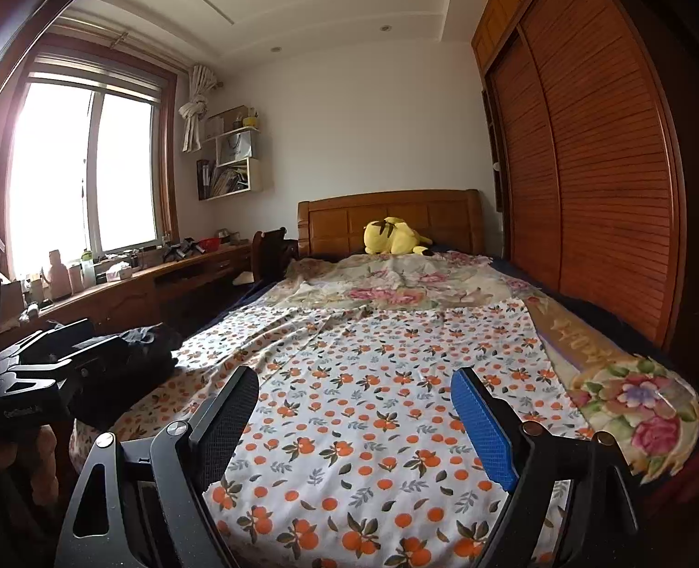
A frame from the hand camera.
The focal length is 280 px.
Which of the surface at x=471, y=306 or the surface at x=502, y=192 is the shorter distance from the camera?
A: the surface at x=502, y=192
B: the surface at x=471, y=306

B

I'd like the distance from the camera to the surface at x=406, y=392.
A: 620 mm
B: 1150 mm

A

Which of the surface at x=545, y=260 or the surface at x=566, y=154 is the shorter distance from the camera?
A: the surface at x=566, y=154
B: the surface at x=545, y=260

A

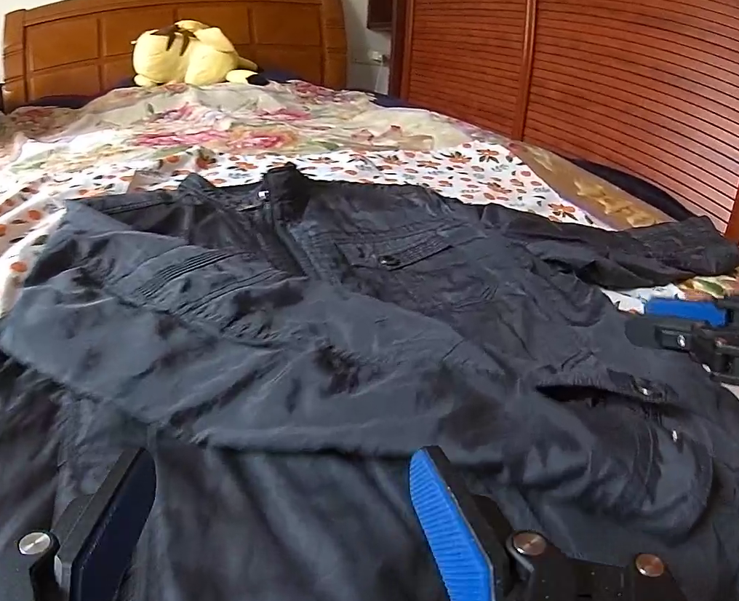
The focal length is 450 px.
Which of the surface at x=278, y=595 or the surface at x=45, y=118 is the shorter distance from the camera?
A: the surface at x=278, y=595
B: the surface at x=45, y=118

A

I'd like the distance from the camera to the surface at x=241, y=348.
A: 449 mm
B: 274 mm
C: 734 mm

B

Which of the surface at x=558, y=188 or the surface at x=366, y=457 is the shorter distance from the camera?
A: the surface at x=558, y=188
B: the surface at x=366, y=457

B

